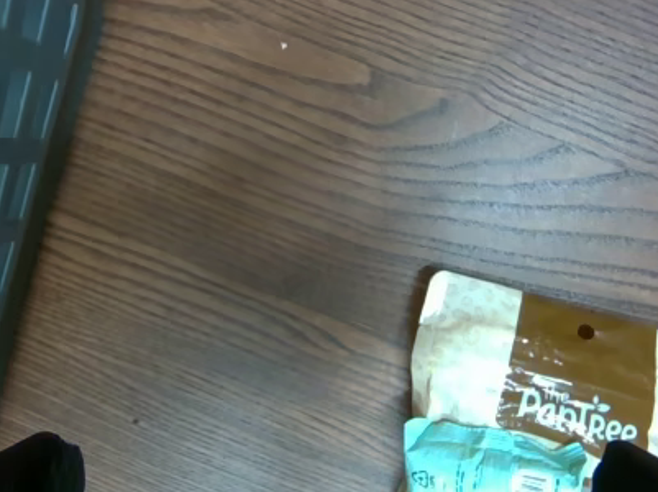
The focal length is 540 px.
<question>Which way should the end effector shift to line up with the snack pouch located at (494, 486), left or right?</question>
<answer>Right for the snack pouch located at (494, 486).</answer>
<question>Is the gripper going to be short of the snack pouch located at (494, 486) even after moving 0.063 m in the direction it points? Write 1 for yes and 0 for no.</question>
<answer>1</answer>
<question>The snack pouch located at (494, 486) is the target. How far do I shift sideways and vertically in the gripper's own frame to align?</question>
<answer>It's 0.073 m right and 0.115 m down.</answer>
